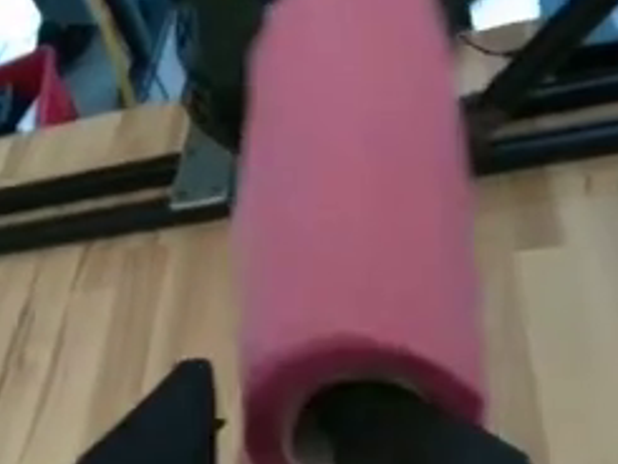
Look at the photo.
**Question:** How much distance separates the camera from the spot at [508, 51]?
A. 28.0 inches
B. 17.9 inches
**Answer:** A. 28.0 inches

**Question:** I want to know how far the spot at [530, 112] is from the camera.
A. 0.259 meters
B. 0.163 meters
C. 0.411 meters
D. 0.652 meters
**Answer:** D. 0.652 meters

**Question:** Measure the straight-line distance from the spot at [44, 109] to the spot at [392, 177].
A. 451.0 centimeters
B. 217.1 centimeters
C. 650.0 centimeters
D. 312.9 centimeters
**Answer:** B. 217.1 centimeters

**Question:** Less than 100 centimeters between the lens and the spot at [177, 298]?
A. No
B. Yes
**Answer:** B. Yes

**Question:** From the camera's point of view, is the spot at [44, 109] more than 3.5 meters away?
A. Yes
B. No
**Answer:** B. No

